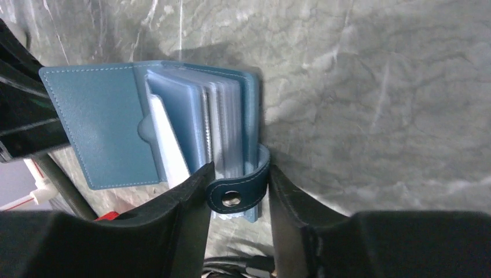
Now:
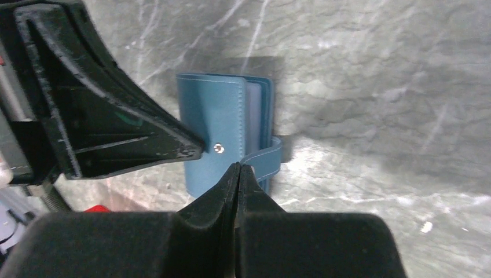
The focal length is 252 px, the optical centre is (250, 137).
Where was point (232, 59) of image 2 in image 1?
[169, 52]
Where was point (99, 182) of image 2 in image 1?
[108, 190]
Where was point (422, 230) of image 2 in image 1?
hidden
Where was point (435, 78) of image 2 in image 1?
[367, 31]
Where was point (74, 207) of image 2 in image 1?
[99, 214]
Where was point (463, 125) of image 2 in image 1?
[414, 88]
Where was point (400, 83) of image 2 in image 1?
[329, 46]
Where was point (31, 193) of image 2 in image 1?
moved
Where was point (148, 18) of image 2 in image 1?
[99, 24]
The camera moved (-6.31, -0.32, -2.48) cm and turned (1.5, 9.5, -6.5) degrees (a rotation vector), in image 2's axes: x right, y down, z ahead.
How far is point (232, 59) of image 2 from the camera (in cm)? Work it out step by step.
Same point in image 1: (169, 52)
Lens distortion: small
Corrected for the turn = (169, 52) rotated by (-1.5, -9.5, 6.5) degrees = (132, 42)
Shift in x = 132 − 232 = -100 px
Pixels from centre = 132 − 250 = -118 px
Depth = (focal length × move right − pixels from centre × move ahead) / shift = (252 × (-6.31) − (-118) × (-2.48)) / (-100) = (-1590.12 − 292.64) / (-100) = -1882.76 / (-100) = 18.8 cm
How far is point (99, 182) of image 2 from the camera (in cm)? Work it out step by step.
Same point in image 1: (108, 190)
Lens distortion: small
Corrected for the turn = (108, 190) rotated by (-1.5, -9.5, 6.5) degrees = (39, 183)
Shift in x = 39 − 99 = -60 px
Pixels from centre = 39 − 250 = -211 px
Depth = (focal length × move right − pixels from centre × move ahead) / shift = (252 × (-6.31) − (-211) × (-2.48)) / (-60) = (-1590.12 − 523.28) / (-60) = -2113.4 / (-60) = 35.2 cm
